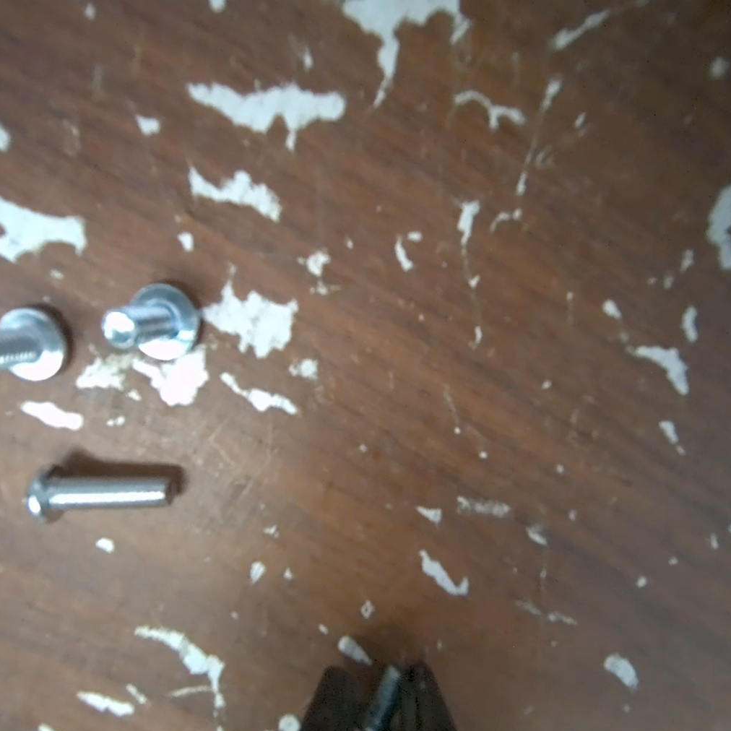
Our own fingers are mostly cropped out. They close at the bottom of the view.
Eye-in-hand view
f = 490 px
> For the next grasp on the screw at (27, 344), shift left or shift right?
Left
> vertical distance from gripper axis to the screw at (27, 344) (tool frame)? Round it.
Up: 6 cm
